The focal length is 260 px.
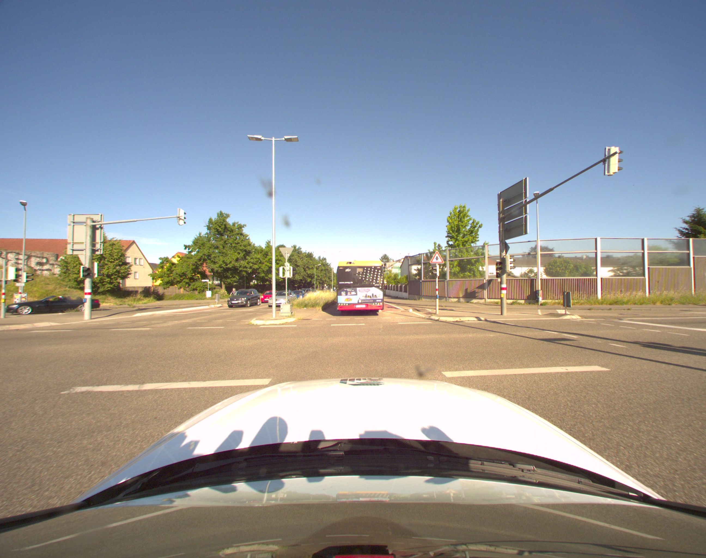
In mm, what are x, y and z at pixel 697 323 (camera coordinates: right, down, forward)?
(13366, 1782, 10388)

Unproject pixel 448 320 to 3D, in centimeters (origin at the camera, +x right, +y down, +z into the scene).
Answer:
(412, 191, 1207)

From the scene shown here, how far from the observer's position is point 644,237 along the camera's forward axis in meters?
21.0

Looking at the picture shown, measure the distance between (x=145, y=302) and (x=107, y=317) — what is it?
17567 mm

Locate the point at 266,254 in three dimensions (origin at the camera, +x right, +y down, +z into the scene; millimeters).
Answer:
(-18041, -4559, 51991)

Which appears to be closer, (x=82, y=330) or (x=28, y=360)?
(x=28, y=360)

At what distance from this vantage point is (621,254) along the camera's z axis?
2081cm

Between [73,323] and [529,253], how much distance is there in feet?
99.7

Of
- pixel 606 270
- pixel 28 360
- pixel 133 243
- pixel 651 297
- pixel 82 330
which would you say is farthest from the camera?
pixel 133 243

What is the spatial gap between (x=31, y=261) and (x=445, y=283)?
41864mm

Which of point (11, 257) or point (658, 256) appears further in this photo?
point (11, 257)

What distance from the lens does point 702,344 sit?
6677 mm

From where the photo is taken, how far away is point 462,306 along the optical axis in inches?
892

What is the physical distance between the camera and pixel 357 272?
13886mm

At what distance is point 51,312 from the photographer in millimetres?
19157

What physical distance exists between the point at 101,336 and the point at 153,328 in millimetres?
1964

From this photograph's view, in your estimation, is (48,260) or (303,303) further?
(48,260)

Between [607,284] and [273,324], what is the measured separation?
24.7 m

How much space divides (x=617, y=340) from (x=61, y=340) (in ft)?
55.6

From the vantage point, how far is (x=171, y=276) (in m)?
43.6

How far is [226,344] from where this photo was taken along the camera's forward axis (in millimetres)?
7556

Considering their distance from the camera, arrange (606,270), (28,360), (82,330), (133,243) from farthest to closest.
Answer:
(133,243) → (606,270) → (82,330) → (28,360)

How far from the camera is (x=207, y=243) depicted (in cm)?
4135
